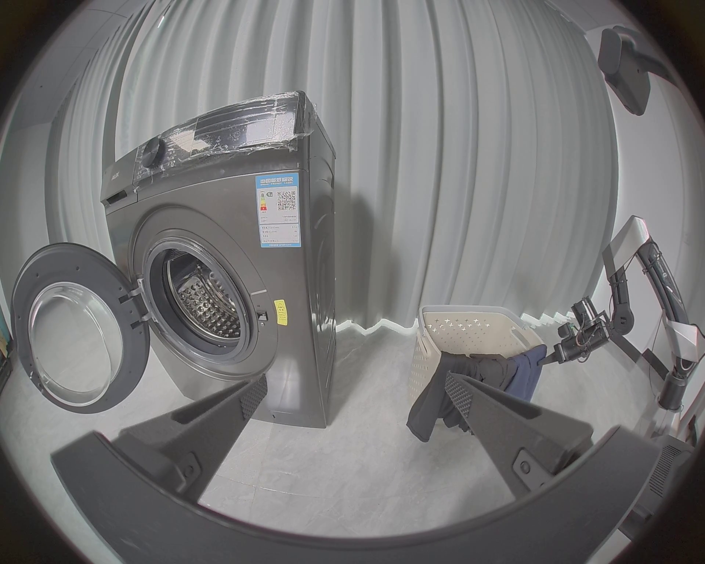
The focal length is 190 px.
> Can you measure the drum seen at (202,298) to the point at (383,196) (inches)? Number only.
31.8
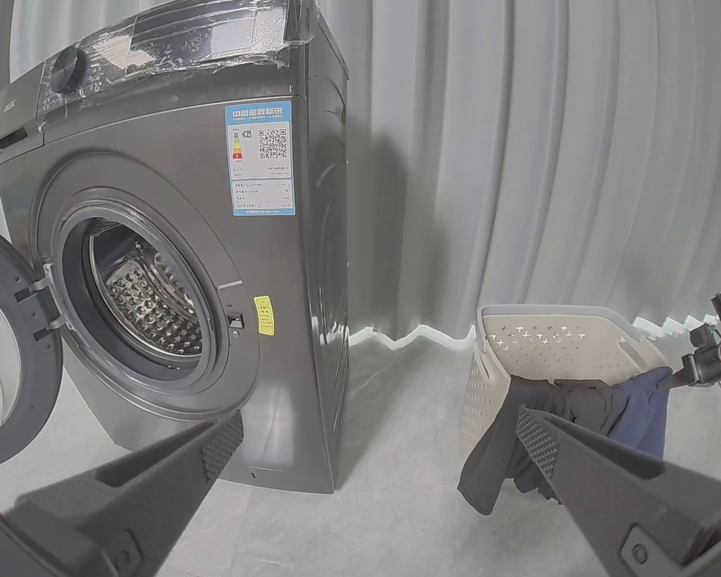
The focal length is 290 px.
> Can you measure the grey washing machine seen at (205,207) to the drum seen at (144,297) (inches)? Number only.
16.5
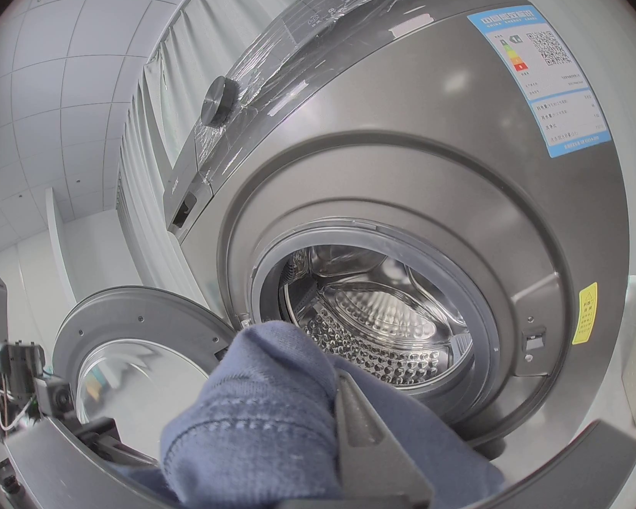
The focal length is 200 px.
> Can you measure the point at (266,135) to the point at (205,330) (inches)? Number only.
11.7
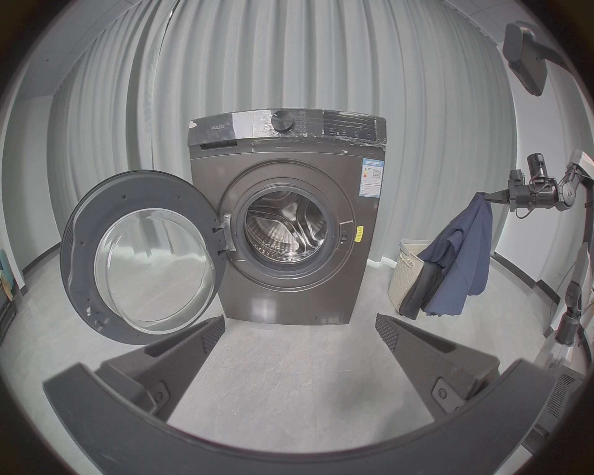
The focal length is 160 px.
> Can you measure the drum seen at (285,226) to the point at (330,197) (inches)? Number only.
15.2
